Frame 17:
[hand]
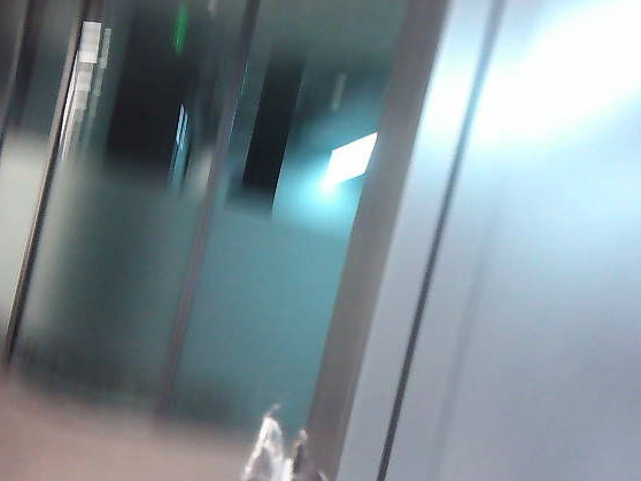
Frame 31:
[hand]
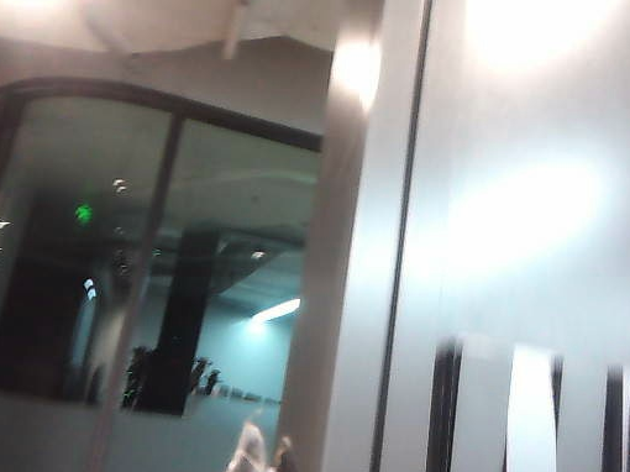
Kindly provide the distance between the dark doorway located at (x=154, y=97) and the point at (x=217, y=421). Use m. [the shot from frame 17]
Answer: around 1.72 m
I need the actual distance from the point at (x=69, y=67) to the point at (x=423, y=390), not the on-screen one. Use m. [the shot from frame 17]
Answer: around 2.97 m
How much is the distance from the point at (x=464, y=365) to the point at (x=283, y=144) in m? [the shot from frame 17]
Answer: around 2.56 m
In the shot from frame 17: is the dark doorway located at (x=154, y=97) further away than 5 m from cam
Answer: no
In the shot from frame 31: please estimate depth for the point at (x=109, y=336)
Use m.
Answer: around 2.74 m
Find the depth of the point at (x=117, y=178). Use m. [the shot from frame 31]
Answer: around 2.94 m
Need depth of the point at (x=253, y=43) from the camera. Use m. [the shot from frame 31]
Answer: around 2.25 m
